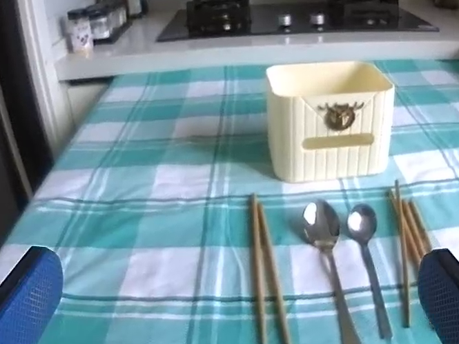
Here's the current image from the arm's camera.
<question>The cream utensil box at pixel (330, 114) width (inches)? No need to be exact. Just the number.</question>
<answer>7</answer>
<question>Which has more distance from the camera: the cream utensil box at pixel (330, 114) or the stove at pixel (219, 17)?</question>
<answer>stove</answer>
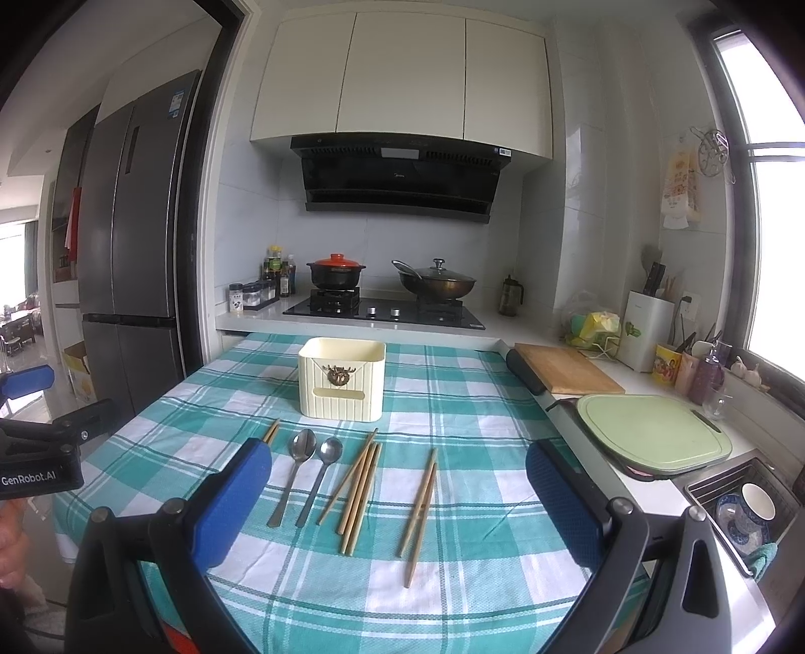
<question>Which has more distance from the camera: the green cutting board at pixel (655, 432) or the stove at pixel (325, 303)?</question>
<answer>stove</answer>
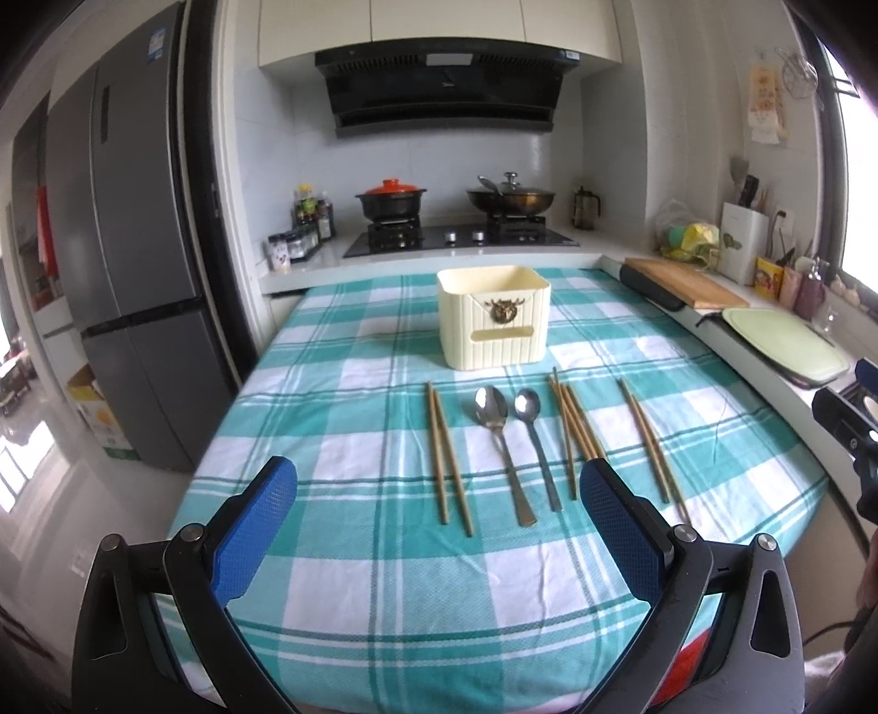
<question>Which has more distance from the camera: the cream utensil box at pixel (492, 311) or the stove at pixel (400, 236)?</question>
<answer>stove</answer>
